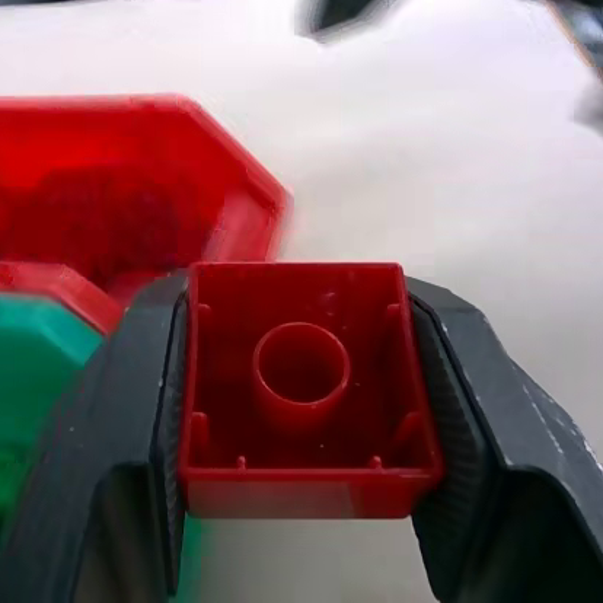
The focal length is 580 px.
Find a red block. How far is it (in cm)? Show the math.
Location: (308, 420)
Edges: (310, 264), (310, 516)
Size in the image = 516 - 264 = 252 px
Actual size ~ 3.5 cm
Distance from the camera = focal length * actual size / size in the image = 580 * 3.5 / 252 = 8.1 cm
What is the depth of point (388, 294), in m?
0.09
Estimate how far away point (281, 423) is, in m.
0.08
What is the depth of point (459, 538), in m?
0.06
